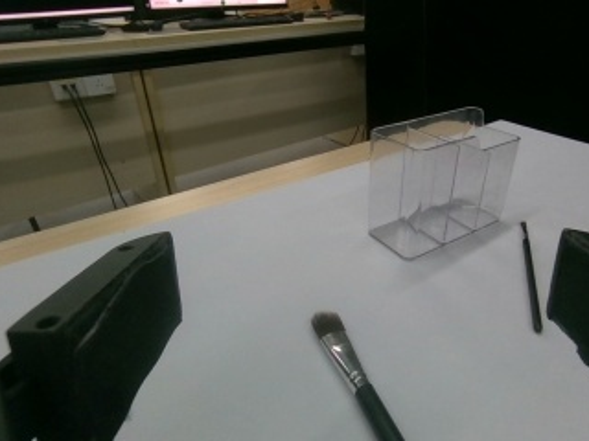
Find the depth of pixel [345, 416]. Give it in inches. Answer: 8.6 inches.
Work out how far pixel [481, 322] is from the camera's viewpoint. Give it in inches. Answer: 10.6 inches.
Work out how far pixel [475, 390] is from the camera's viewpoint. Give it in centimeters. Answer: 22.5 centimeters.
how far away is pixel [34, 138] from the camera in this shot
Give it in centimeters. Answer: 125.4 centimeters.
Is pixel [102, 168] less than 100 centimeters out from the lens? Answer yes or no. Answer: No.
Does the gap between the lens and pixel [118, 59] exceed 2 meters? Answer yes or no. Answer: No.
